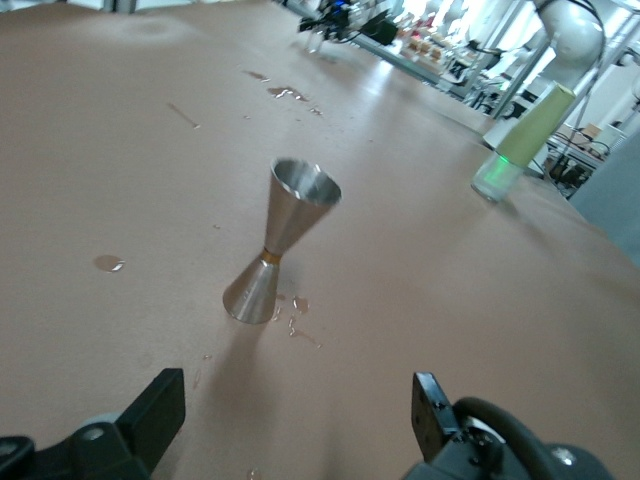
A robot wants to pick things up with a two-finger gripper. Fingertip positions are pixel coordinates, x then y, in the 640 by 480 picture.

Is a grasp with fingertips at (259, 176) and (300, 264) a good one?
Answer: Yes

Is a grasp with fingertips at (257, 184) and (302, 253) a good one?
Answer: Yes

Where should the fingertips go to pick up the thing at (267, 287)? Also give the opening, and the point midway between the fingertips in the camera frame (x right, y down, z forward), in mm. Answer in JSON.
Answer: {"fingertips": [[242, 193], [336, 238]], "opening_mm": 68, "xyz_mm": [-22, -18, 254]}

